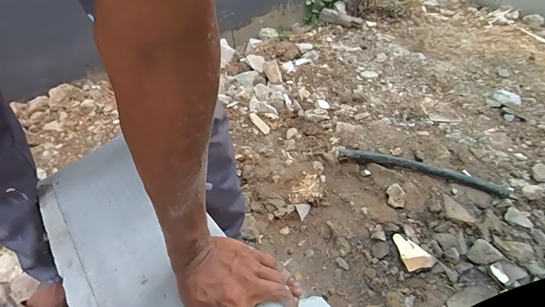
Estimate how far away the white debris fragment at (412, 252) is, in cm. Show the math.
Edge pixels: (392, 236), (432, 266)
Physical size ~ 12.0 cm
Apparent size = sqrt((432 - 392)**2 + (266 - 236)**2) = 50 px
Focal length ~ 310 px
Depth = focal length * physical size / apparent size = 310 * 12.0 / 50 = 74.4 cm
